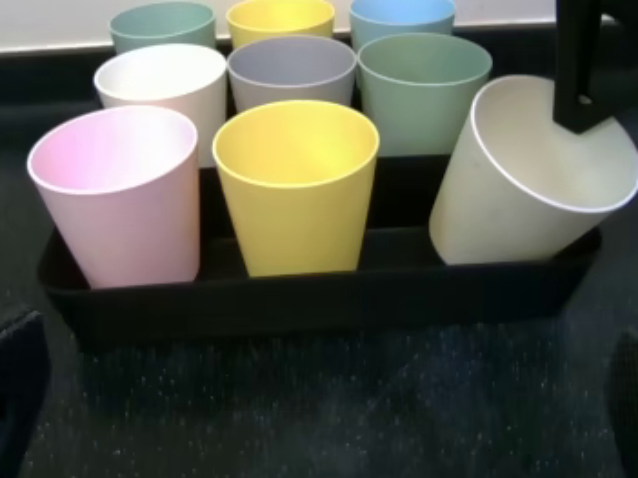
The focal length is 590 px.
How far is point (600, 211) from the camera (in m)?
0.239
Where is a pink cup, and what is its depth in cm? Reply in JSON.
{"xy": [115, 189], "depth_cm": 24.1}
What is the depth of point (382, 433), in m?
0.242
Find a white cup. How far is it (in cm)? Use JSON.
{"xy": [160, 80], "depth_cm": 36.1}
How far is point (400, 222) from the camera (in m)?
0.345
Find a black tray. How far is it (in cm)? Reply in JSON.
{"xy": [328, 297], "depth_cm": 27.0}
